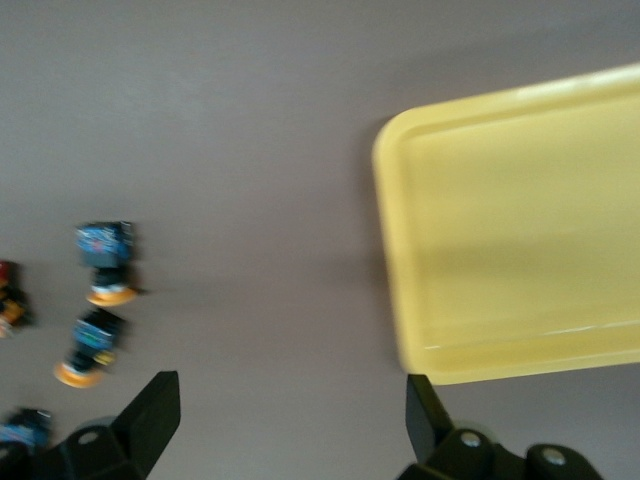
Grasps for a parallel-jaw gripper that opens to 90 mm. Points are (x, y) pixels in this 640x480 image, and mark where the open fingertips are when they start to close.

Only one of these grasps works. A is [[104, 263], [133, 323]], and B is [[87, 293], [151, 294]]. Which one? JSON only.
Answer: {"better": "B", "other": "finger_hits_object"}

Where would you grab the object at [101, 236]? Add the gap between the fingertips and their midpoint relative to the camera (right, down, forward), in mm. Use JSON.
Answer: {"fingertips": [[91, 268], [139, 266]], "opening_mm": 51, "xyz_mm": [-207, 26, 385]}

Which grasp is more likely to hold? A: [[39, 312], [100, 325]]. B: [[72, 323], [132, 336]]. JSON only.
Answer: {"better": "B", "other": "finger_hits_object"}

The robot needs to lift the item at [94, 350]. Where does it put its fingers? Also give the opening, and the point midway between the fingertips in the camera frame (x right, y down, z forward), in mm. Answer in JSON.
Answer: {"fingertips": [[72, 334], [125, 361]], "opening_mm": 62, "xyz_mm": [-242, 115, 415]}

